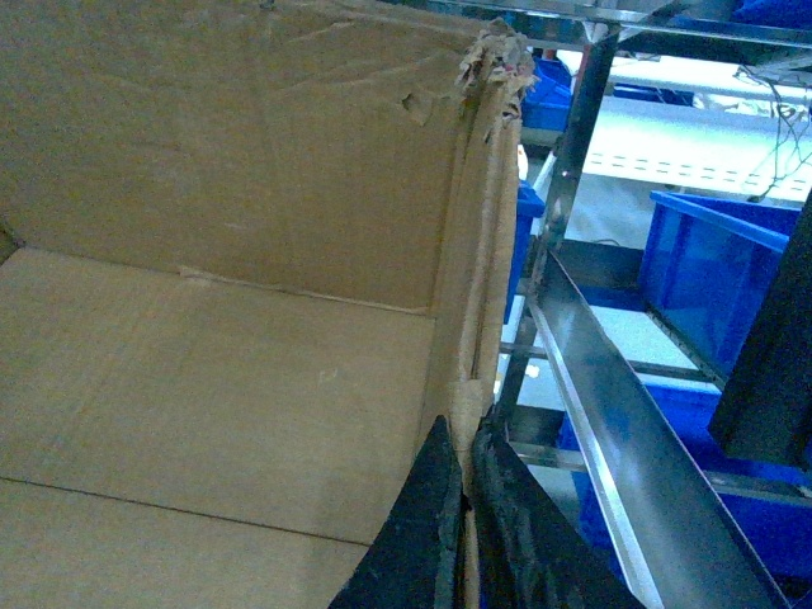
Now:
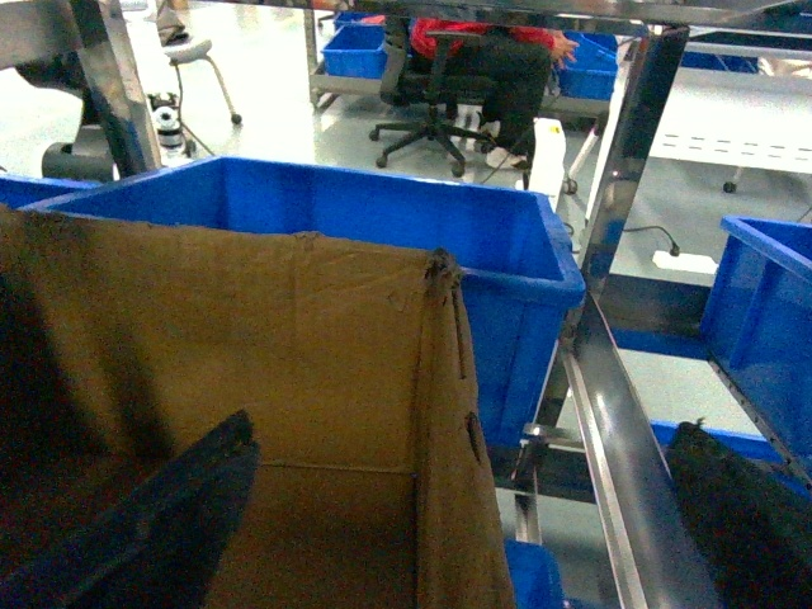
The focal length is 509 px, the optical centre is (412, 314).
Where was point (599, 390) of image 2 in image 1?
[557, 316]
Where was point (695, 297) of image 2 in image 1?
[632, 259]
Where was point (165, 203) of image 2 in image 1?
hidden
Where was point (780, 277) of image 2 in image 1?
[691, 226]
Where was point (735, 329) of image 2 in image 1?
[662, 277]
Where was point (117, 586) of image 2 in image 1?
on the gripper
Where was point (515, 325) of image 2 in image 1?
hidden
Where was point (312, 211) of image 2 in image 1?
hidden
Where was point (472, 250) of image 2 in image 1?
hidden
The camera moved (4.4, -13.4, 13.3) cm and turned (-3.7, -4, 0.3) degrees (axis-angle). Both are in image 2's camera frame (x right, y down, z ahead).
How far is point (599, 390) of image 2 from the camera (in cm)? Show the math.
In image 1: (557, 316)
Lens distortion: small
Corrected for the turn = (557, 316) rotated by (3.7, 4, -0.3) degrees = (597, 282)
Shift in y = 282 - 390 = -108 px
Pixels from centre = 282 - 314 = -32 px
Depth = (focal length * move down - pixels from centre * move ahead) / shift = (509 * (-13.4) - (-32) * 13.3) / (-108) = (-6820.6 - (-425.6)) / (-108) = -6395 / (-108) = 59.2 cm
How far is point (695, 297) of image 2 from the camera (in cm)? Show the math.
In image 1: (632, 259)
Lens distortion: small
Corrected for the turn = (632, 259) rotated by (3.7, 4, -0.3) degrees = (678, 222)
Shift in y = 222 - 297 = -75 px
Pixels from centre = 222 - 314 = -92 px
Depth = (focal length * move down - pixels from centre * move ahead) / shift = (509 * (-13.4) - (-92) * 13.3) / (-75) = (-6820.6 - (-1223.6)) / (-75) = -5597 / (-75) = 74.6 cm
